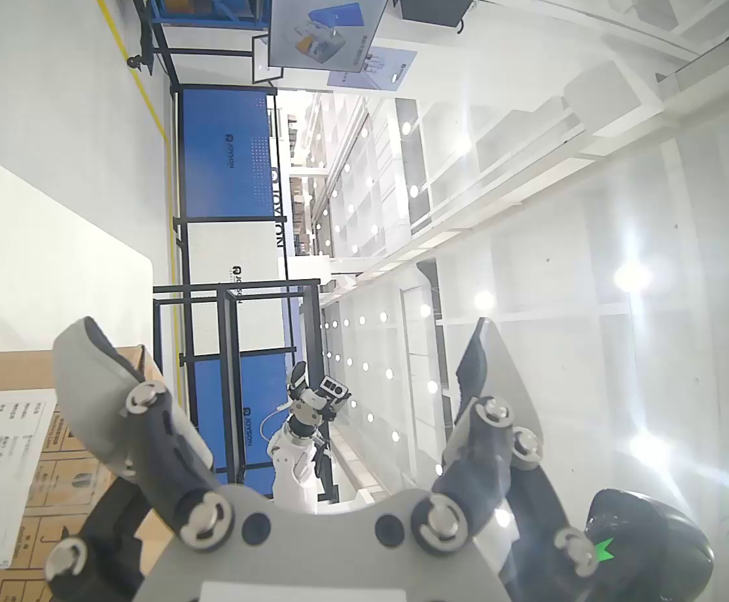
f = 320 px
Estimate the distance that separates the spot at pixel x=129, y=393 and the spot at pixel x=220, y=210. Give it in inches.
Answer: 134.8 inches
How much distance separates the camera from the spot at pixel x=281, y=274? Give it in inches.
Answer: 126.7 inches
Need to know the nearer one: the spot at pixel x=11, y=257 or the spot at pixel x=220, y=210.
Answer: The spot at pixel x=11, y=257
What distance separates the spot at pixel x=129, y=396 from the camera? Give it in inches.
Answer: 2.7 inches
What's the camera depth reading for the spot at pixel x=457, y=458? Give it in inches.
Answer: 3.0 inches
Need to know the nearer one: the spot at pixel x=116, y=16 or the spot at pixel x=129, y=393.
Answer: The spot at pixel x=129, y=393
